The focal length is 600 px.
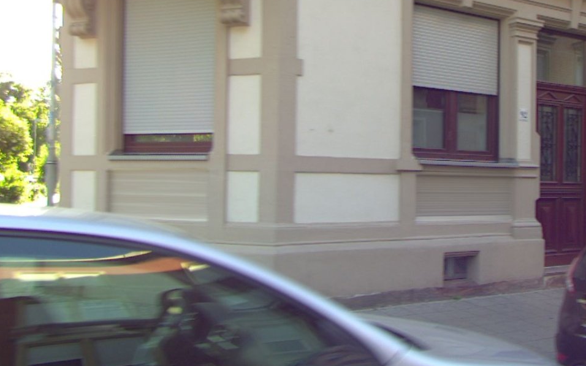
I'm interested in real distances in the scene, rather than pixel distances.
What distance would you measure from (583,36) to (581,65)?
0.40 metres

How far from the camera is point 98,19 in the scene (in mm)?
6940

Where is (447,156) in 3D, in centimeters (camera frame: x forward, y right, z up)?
(694, 181, 31)

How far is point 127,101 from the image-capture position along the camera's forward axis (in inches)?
280

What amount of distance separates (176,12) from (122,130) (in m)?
1.44

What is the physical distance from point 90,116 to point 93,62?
22.8 inches

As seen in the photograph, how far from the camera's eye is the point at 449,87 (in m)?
7.37

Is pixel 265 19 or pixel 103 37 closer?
pixel 265 19

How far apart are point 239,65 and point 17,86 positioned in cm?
5335

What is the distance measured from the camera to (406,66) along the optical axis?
6.78 m

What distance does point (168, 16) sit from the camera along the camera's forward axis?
681cm

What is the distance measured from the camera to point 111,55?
7.03 meters

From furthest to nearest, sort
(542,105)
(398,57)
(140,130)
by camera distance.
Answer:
(542,105) → (140,130) → (398,57)

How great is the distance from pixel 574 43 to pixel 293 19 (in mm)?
4917

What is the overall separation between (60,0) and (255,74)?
7.97ft

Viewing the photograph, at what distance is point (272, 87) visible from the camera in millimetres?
6108

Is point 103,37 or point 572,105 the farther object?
point 572,105

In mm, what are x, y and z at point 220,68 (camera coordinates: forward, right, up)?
(6278, -729, 1125)

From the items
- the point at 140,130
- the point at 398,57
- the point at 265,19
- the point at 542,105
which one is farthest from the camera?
the point at 542,105

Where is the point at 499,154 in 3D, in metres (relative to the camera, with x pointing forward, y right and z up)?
(7.54, 2.66, 0.36)

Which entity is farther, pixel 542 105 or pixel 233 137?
pixel 542 105

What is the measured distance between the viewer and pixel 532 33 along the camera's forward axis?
761 centimetres

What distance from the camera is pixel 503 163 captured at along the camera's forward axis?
7421 millimetres
